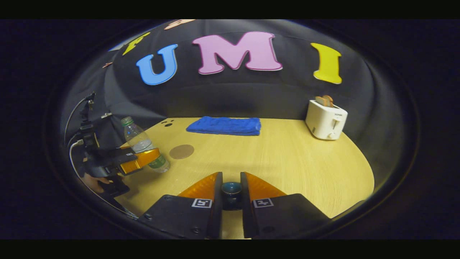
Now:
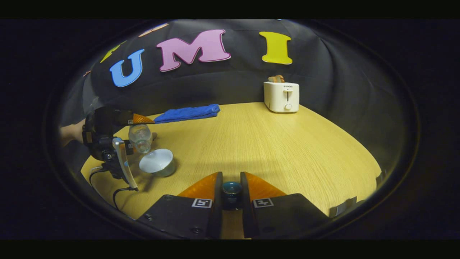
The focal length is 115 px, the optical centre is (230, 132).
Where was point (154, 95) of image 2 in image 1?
[189, 98]
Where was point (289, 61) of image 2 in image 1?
[339, 80]
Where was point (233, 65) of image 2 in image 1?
[283, 78]
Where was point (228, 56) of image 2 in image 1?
[280, 66]
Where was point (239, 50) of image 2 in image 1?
[290, 61]
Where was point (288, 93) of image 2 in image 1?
[336, 122]
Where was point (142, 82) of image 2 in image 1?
[176, 83]
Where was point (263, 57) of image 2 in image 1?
[314, 73]
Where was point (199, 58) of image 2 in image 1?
[247, 64]
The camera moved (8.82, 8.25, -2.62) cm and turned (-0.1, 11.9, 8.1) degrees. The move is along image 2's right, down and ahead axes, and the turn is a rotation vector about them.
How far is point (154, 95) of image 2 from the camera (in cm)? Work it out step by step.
Same point in image 1: (189, 98)
Lens distortion: too large to triangulate
Estimated depth: about 55.4 cm
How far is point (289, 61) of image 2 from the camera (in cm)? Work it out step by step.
Same point in image 1: (339, 80)
Lens distortion: too large to triangulate
Estimated depth: about 46.7 cm
